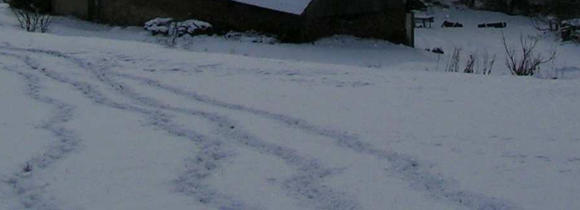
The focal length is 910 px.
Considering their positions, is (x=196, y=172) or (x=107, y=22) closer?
(x=196, y=172)

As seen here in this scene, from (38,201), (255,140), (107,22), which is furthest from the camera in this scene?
(107,22)

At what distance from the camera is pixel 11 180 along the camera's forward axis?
8.86 metres

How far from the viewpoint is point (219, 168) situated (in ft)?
31.1

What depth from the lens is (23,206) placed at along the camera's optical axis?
26.5ft

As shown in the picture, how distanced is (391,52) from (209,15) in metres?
6.67

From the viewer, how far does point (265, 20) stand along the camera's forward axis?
31152 mm

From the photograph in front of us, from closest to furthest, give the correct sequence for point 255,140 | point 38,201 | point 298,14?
point 38,201 → point 255,140 → point 298,14

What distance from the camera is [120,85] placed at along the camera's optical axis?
14419 millimetres

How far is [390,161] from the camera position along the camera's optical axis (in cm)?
958

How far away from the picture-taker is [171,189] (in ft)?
28.7

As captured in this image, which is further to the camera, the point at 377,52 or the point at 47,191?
the point at 377,52

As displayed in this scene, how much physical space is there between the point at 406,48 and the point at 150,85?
19.3m

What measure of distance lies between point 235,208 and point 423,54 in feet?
76.9

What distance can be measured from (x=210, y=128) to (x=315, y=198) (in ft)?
10.5

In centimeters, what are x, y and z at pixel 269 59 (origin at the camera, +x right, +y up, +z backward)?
(-40, 88, -1741)

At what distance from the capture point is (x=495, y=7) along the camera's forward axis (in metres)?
54.0

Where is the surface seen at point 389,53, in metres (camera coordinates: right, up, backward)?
(3.31, 1.70, -30.26)

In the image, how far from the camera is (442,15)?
166 feet

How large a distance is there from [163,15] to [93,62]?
57.3ft

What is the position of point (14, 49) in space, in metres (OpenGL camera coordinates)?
(-5.57, 1.13, -18.38)

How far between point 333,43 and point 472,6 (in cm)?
2617

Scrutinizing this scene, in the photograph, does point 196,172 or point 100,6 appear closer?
point 196,172
